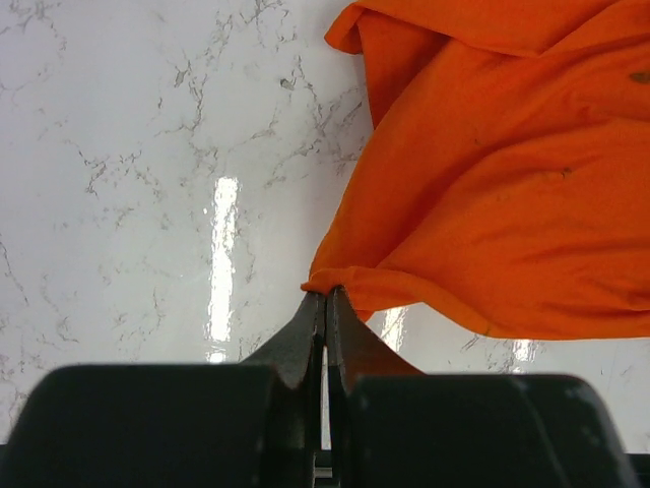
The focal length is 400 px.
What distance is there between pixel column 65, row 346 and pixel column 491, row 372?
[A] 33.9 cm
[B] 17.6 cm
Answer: A
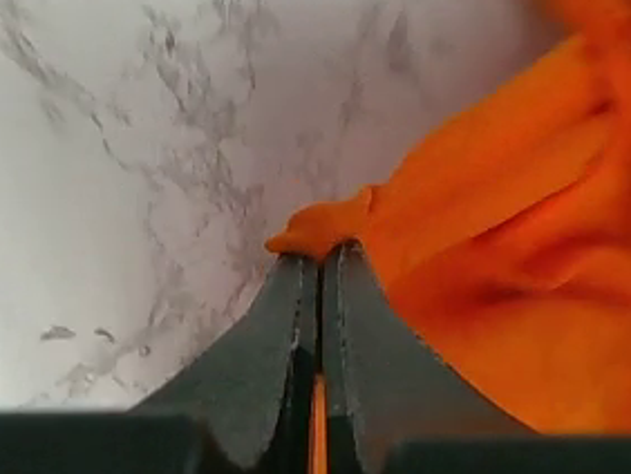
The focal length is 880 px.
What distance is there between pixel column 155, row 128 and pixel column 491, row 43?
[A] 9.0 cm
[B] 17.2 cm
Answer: B
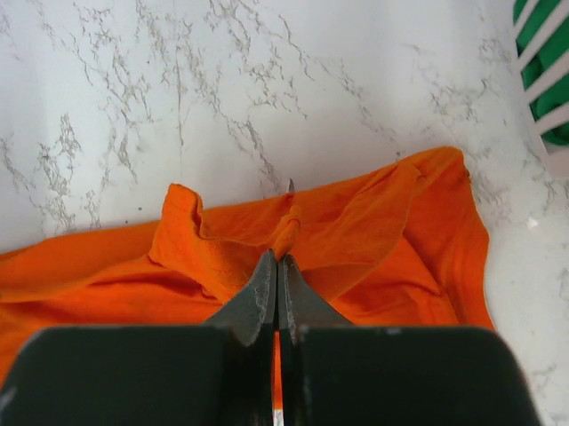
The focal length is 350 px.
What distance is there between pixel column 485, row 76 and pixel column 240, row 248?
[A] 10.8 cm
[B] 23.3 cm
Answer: B
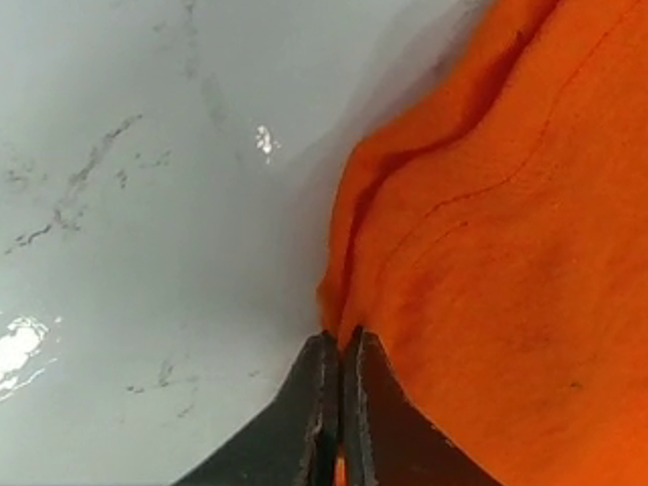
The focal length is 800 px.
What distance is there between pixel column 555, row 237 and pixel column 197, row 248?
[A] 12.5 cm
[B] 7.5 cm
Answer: B
